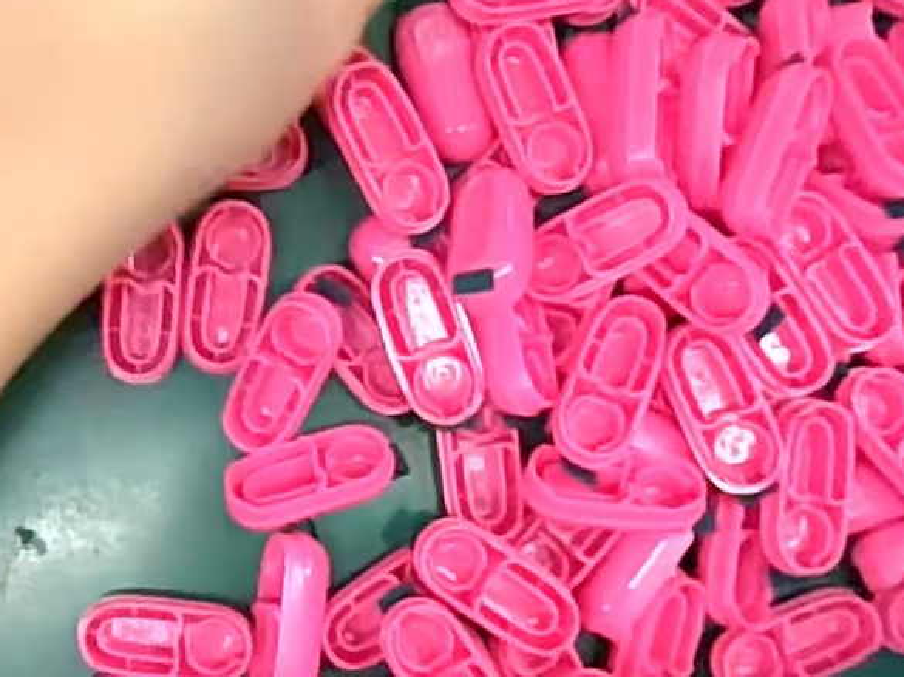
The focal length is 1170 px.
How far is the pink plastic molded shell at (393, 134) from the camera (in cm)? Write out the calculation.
Edges: (344, 65), (431, 230)
Actual span ≈ 3.7 cm
Span in the image = √((431 − 344)² + (230 − 65)²) = 187 px
Depth = focal length × actual span / span in the image = 1170 × 3.7 / 187 = 23.1 cm
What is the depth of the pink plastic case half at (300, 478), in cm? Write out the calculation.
Edges: (225, 505), (394, 448)
Actual span ≈ 3.5 cm
Span in the image = √((394 − 225)² + (505 − 448)²) = 178 px
Depth = focal length × actual span / span in the image = 1170 × 3.5 / 178 = 23.0 cm
